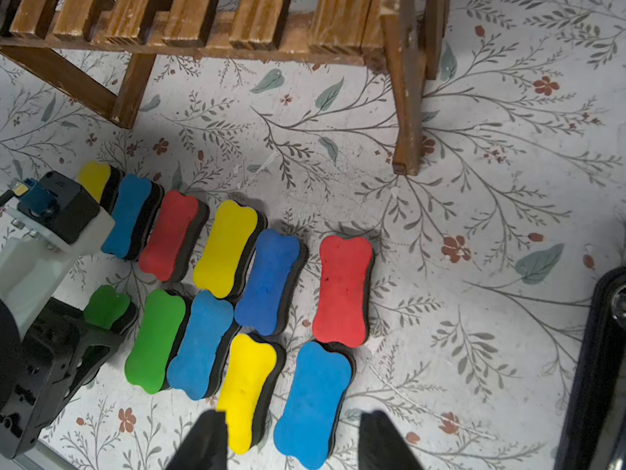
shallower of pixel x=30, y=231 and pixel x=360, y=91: Pixel x=30, y=231.
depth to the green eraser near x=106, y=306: 0.323 m.
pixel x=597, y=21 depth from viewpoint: 0.278 m.
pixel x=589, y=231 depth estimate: 0.256 m.
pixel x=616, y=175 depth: 0.257 m.
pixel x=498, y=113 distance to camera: 0.285 m.
